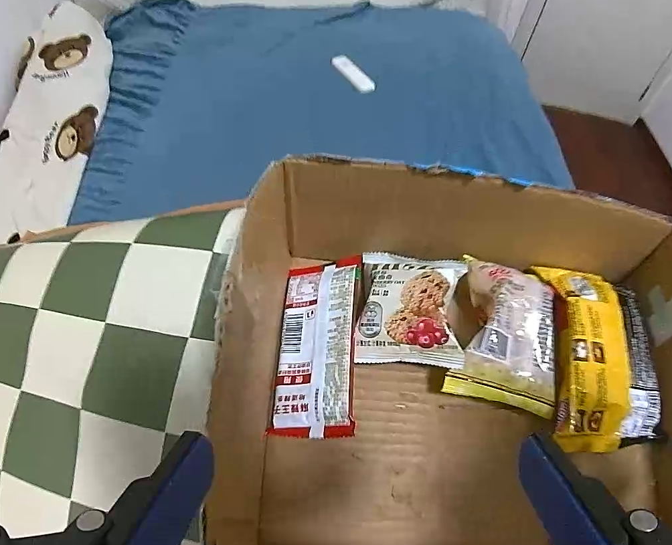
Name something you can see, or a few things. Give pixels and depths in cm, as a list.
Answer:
- cardboard box (429, 507): 23.7 cm
- checkered cloth (47, 347): 29.1 cm
- red bar wrapper (315, 354): 28.0 cm
- white cookie packet (409, 313): 28.2 cm

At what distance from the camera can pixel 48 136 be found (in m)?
0.817

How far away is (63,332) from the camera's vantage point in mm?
298

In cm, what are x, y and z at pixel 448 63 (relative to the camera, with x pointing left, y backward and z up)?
(-31.3, -105.8, 61.8)

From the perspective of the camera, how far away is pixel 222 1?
116.8 centimetres

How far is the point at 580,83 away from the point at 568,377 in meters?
1.977

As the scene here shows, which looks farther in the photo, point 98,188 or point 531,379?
point 98,188

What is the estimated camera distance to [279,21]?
44.23 inches

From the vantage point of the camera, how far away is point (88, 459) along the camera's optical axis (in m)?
0.251

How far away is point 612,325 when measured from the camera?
0.272 meters

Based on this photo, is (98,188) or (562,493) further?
(98,188)

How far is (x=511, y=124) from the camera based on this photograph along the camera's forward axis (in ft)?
3.095

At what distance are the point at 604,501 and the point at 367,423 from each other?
211mm

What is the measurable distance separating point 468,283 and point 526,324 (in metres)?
0.060

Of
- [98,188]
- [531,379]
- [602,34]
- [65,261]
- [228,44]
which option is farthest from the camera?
[602,34]

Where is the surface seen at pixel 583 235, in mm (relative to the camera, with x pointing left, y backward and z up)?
(-199, -290, 35)

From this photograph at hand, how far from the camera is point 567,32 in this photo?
136.0 centimetres

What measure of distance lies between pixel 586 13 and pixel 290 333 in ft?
6.059
